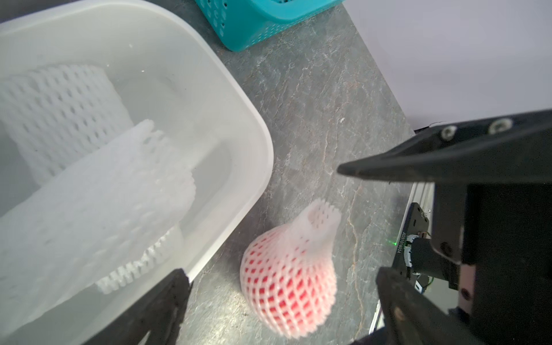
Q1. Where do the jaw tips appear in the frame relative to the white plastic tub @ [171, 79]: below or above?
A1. below

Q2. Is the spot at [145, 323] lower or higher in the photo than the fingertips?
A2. lower

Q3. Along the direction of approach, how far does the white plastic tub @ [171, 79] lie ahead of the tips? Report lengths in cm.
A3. about 14.7 centimetres

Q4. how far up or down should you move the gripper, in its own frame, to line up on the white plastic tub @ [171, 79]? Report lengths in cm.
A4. up by 7.6 centimetres

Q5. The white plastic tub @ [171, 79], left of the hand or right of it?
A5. left

